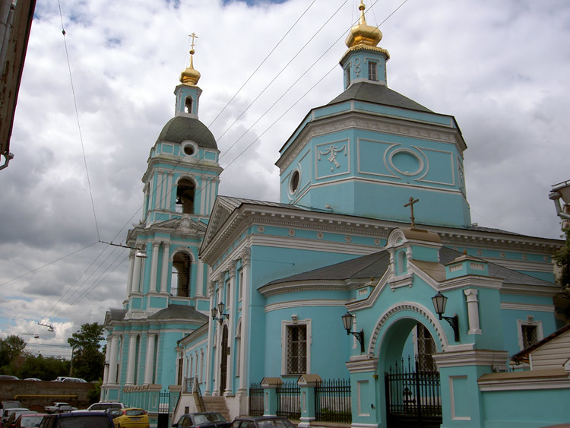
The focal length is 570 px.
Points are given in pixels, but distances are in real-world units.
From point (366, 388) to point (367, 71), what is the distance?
68.3 ft

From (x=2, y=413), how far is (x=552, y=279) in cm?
2946

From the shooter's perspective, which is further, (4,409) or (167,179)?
(167,179)

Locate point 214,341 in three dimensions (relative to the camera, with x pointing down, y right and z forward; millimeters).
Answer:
(6113, -3366, 27516)

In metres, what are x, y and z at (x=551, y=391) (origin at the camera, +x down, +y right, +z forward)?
(2.97, 4.45, 9.59)

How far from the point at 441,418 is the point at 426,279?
116 inches

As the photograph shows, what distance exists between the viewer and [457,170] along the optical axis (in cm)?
2733

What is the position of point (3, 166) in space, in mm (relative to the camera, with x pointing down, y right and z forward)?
(-798, -4766, 9727)

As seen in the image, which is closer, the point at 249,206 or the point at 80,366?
the point at 249,206

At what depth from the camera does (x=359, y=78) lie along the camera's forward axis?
30.9 m

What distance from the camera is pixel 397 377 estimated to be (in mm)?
13570

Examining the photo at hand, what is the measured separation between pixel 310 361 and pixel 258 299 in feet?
11.5

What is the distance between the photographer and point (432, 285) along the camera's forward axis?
12625mm

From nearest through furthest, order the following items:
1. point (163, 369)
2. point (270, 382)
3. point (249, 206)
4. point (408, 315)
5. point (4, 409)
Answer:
point (408, 315) → point (270, 382) → point (249, 206) → point (4, 409) → point (163, 369)

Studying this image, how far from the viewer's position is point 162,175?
4681 cm

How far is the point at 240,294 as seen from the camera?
24.1 metres

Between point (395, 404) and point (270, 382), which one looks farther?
point (270, 382)

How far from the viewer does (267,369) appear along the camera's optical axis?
71.0 ft

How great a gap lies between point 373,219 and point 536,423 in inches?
574

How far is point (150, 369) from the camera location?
137 feet

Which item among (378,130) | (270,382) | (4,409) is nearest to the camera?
(270,382)

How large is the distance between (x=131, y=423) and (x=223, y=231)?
29.3 ft

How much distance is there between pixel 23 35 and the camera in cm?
957
